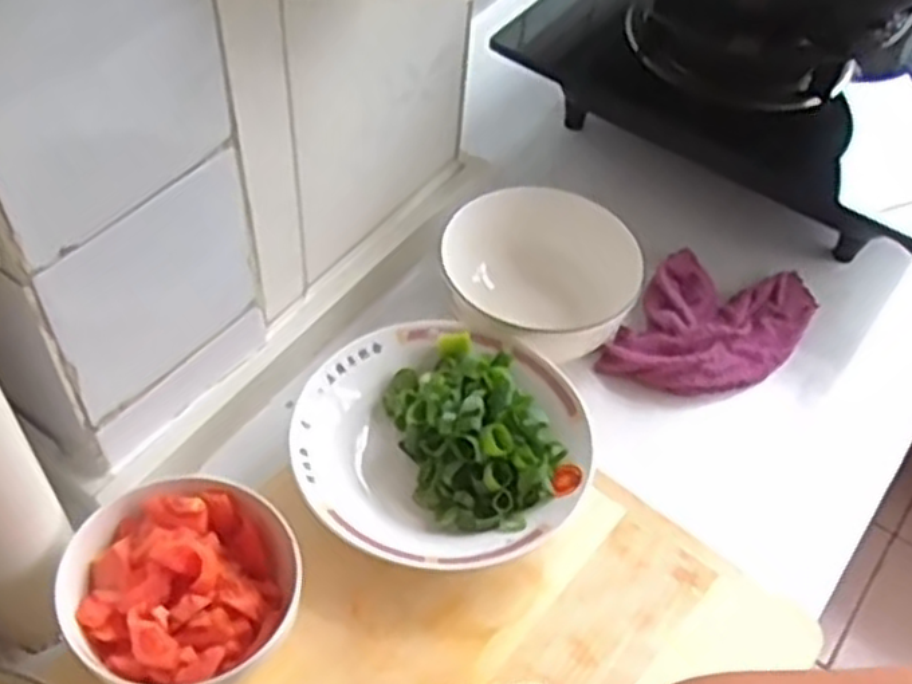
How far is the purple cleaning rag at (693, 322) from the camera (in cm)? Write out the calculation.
Endpoints: (595, 368), (816, 303)
Real span ≈ 18.9 cm
Span in the image = √((816 − 595)² + (368 − 303)²) = 230 px
Focal length ≈ 930 px
Distance = focal length × real span / span in the image = 930 × 18.9 / 230 = 76.4 cm
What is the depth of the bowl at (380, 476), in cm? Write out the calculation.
Endpoints: (288, 445), (593, 445)
Real span ≈ 20.5 cm
Span in the image = 593 − 288 = 305 px
Distance = focal length × real span / span in the image = 930 × 20.5 / 305 = 62.5 cm
